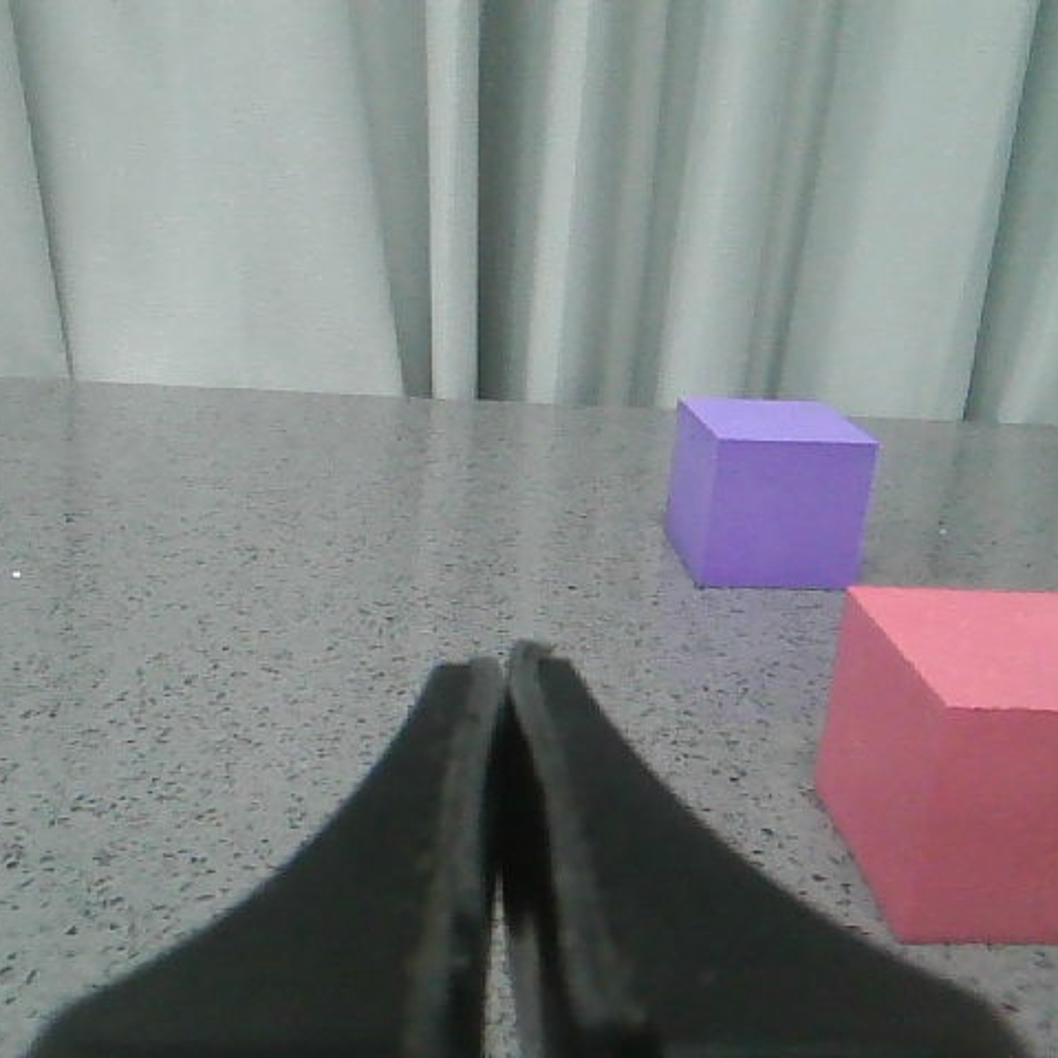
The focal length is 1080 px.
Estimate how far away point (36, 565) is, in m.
0.399
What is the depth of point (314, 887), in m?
0.072
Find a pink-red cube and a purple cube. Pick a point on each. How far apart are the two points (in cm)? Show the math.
Pink-red cube: at (1010, 770), depth ≈ 22.5 cm
Purple cube: at (770, 474), depth ≈ 40.0 cm
Offset in the image plane ≈ 6.2 cm
Depth offset = 40.0 − 22.5 = 17.5 cm
Distance = √(offset in the image plane² + depth offset²) = √(6.2² + 17.5²) = 18.6 cm
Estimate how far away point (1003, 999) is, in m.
0.223
